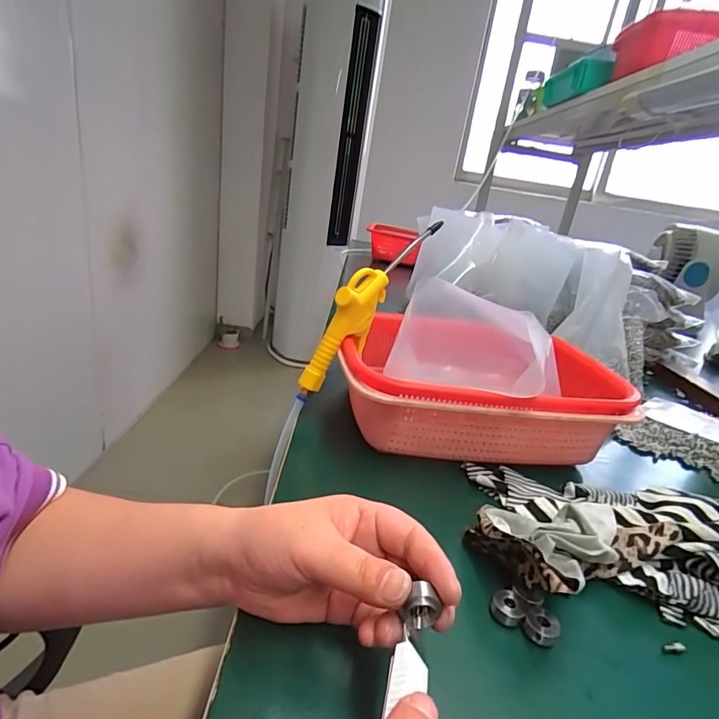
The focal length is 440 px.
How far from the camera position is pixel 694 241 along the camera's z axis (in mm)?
1041

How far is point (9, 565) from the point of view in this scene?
267mm

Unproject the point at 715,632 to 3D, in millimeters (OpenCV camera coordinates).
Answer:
(232, 177, 287)

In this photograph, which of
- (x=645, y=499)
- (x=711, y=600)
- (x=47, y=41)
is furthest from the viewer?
(x=47, y=41)

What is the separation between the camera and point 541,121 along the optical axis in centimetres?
118.5

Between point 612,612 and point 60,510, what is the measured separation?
372mm

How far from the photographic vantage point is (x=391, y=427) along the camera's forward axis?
394mm

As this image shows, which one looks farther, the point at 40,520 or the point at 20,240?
the point at 20,240

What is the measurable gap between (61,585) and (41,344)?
5.379 feet

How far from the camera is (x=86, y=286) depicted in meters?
1.61

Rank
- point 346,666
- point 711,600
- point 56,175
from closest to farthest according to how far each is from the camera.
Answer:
point 346,666, point 711,600, point 56,175

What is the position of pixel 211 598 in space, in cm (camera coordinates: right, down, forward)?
(-8.3, 13.5, 24.9)

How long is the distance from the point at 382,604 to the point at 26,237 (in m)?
1.88

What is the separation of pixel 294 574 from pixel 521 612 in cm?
14.9

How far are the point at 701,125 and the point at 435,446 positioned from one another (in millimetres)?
953

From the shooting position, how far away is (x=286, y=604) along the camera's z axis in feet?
0.78

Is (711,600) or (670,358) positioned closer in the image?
(711,600)

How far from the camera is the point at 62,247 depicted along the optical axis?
156.8 centimetres

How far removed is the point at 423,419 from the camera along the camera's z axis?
39.2 cm

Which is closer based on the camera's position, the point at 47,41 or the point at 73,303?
the point at 47,41

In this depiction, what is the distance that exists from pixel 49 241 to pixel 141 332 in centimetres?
43.0

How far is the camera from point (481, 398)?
376 mm

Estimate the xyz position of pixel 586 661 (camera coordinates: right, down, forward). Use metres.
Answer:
(0.133, 0.176, 0.258)
